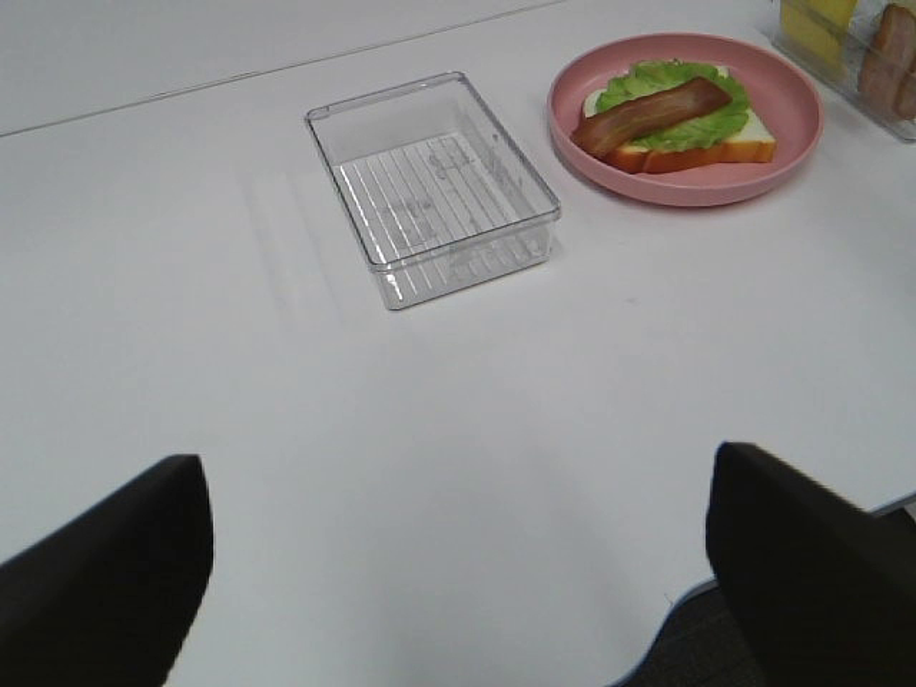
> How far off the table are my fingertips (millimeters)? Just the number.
246
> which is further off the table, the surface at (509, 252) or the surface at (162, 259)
surface at (509, 252)
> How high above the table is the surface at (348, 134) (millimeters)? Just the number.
23
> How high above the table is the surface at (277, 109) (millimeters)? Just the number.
0
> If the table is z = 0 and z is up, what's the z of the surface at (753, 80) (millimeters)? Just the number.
17
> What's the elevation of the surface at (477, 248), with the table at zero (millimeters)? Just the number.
36
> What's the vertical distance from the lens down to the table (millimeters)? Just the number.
358
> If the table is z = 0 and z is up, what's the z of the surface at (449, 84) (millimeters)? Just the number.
45
